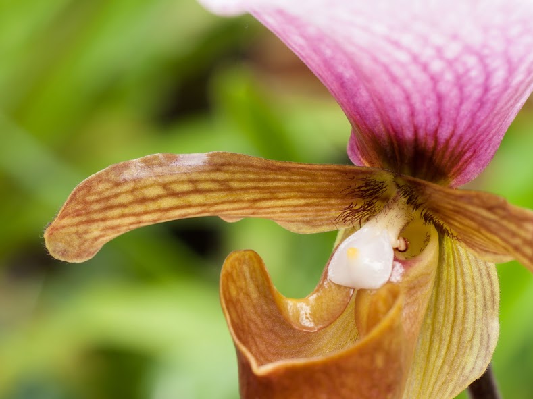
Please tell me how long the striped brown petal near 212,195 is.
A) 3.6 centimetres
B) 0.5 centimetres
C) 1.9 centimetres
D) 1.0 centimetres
A
